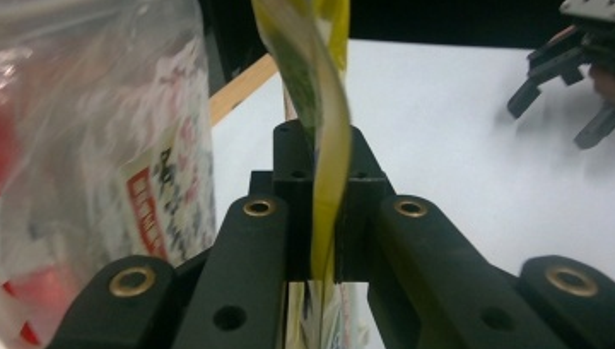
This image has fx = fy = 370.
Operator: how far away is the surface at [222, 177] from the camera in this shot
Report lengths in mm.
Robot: 441 millimetres.
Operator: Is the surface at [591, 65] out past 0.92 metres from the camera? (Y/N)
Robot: N.
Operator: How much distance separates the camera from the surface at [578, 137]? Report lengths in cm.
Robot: 36.0 centimetres.
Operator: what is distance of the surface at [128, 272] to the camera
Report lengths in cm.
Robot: 6.1 centimetres.
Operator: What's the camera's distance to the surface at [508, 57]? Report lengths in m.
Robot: 0.575 metres.
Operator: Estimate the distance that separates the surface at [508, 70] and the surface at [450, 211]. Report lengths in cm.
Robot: 30.5 centimetres.
